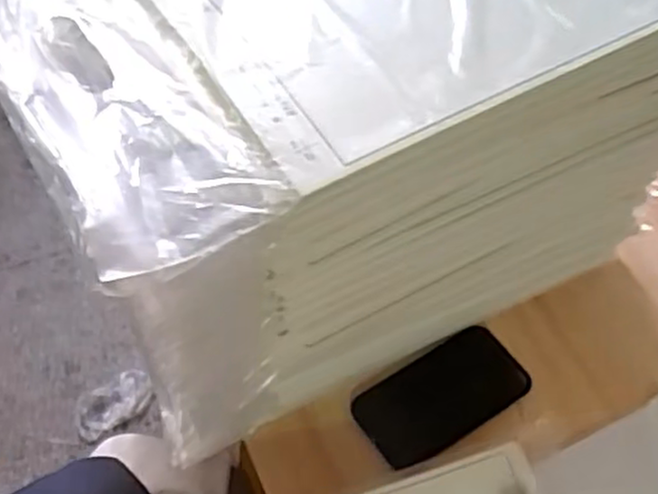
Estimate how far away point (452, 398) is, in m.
0.623
